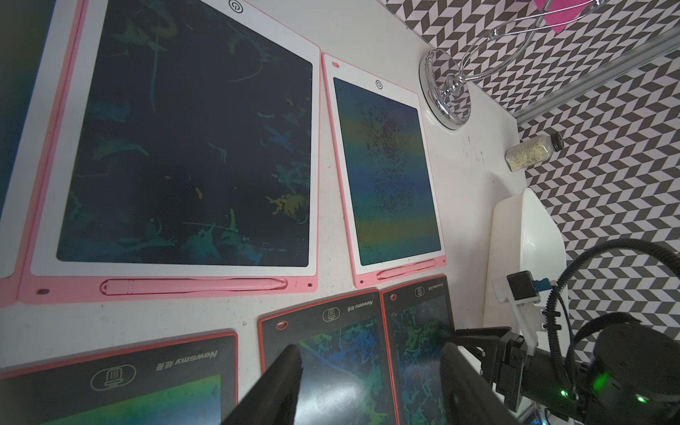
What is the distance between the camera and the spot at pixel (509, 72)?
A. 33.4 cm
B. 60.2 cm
B
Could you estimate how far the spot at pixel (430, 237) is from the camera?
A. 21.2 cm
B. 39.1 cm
B
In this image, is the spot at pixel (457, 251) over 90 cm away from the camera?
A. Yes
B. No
B
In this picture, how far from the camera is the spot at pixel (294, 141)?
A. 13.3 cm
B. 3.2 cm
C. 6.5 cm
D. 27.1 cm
D
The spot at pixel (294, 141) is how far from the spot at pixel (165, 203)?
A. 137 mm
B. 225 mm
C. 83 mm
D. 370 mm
A
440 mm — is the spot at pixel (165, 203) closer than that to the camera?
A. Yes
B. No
A
